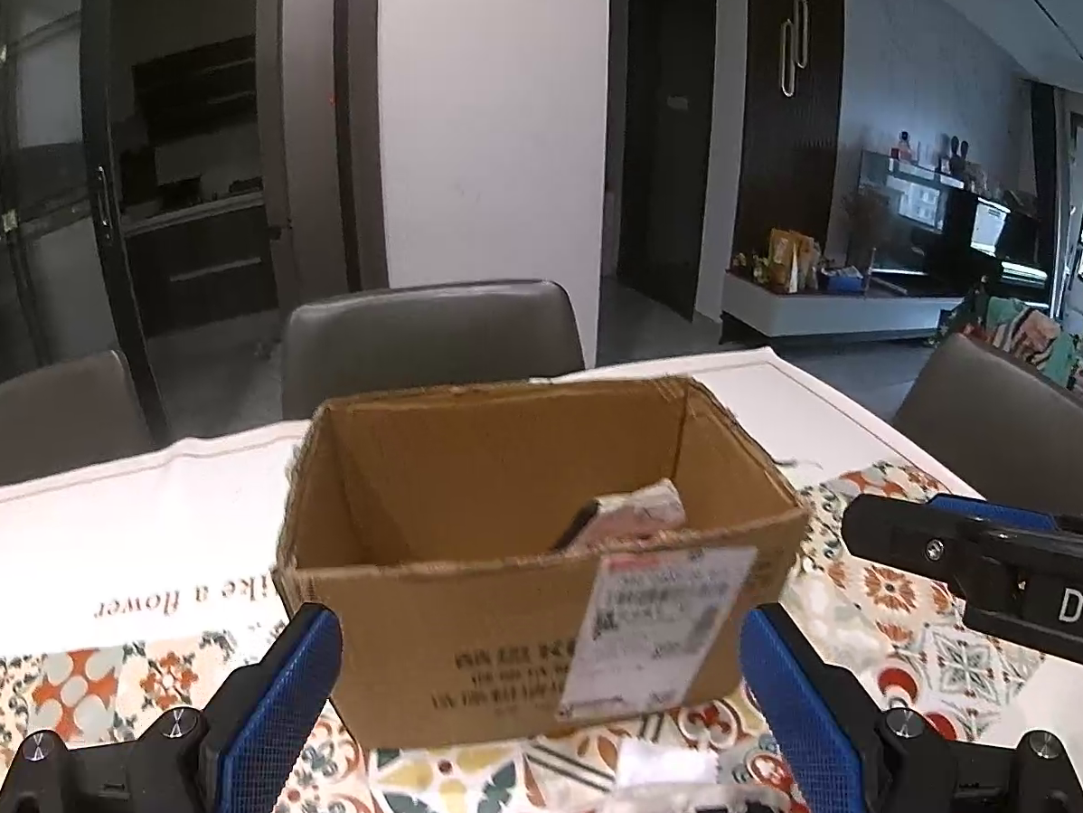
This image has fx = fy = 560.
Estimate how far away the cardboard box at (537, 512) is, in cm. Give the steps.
True size ≈ 19.6 cm
Endpoints: (523, 384), (561, 729)
Apparent size = √((561 - 523)² + (729 - 384)²) = 347 px
Depth = focal length × true size / apparent size = 560 × 19.6 / 347 = 31.6 cm
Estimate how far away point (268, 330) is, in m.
2.70
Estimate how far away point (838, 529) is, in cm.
43.5
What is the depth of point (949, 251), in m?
2.76
